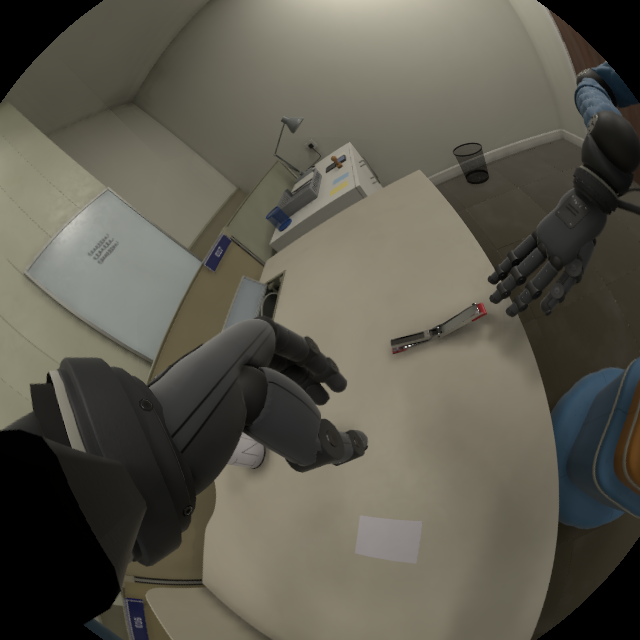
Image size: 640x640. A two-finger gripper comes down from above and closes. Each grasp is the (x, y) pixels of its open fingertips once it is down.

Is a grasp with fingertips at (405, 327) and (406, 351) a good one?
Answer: No

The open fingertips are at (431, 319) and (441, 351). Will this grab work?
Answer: Yes

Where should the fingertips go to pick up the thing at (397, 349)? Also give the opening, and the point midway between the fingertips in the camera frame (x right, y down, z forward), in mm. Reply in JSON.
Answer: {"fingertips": [[435, 322], [440, 345]], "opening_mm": 40, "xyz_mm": [178, 21, 320]}

